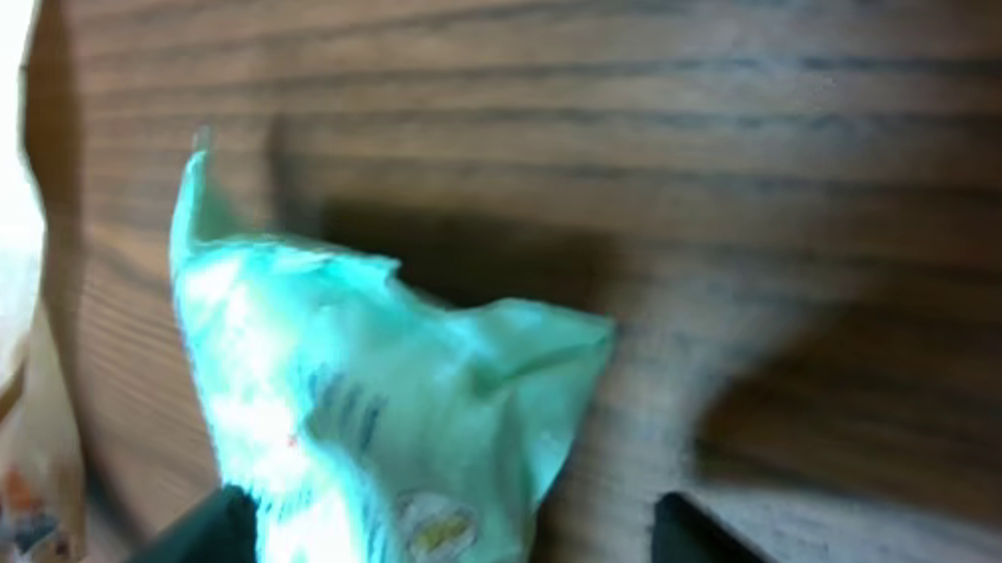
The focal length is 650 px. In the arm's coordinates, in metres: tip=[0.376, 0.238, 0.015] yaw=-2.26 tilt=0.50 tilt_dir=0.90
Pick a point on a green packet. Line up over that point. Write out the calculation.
Green packet: at (394, 406)
Spot straight below the gripper: (470, 522)
Offset right in the picture: about -0.011 m
Offset up in the picture: about 0.018 m
Picture right, in the arm's axes = (cos(yaw), sin(yaw)) = (cos(-2.26), sin(-2.26)) = (-0.636, -0.772)
Picture up, in the arm's axes = (-sin(yaw), cos(yaw)) = (0.772, -0.636)
Move = offset right * picture right + offset up * picture up = -0.011 * (-0.636, -0.772) + 0.018 * (0.772, -0.636) = (0.021, -0.003) m
Goal = tip + move = (0.376, 0.238) + (0.021, -0.003) = (0.397, 0.235) m
Length of the move = sqrt(0.021^2 + (-0.003)^2) = 0.021 m
Lined up before the move (within 0.02 m)? 0.021 >= 0.02, so no
